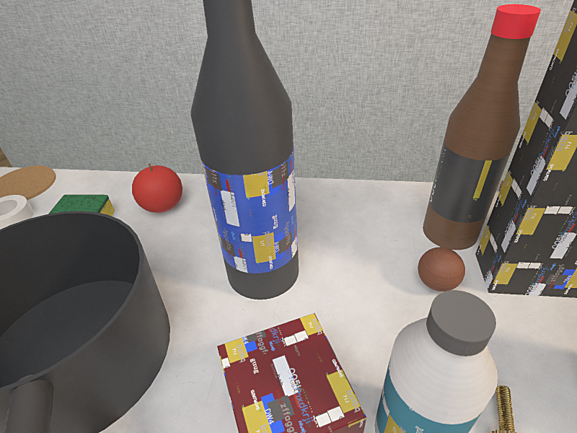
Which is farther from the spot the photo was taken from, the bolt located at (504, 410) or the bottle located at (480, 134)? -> the bottle
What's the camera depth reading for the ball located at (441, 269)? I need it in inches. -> 14 inches
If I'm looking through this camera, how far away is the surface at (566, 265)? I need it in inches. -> 14 inches
